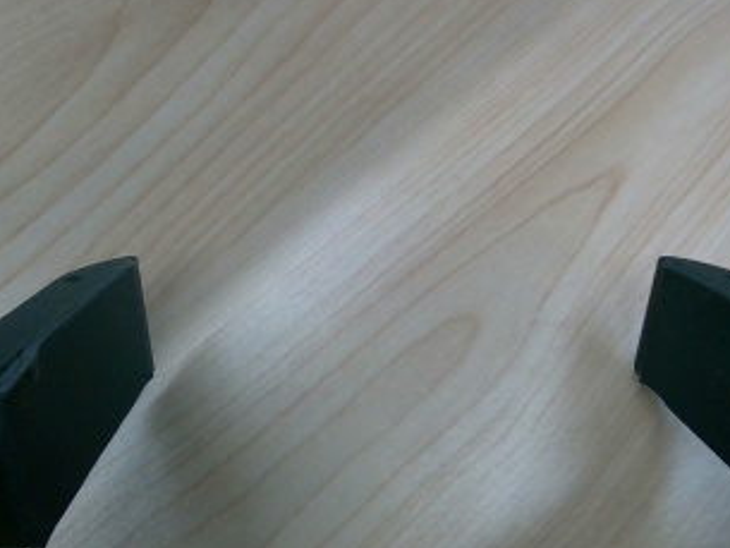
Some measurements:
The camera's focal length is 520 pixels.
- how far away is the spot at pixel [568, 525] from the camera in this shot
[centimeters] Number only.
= 9.7
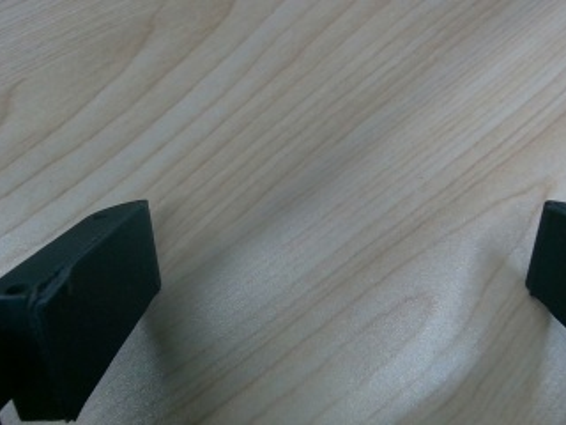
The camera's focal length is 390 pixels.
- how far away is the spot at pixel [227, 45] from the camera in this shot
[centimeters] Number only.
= 14.7
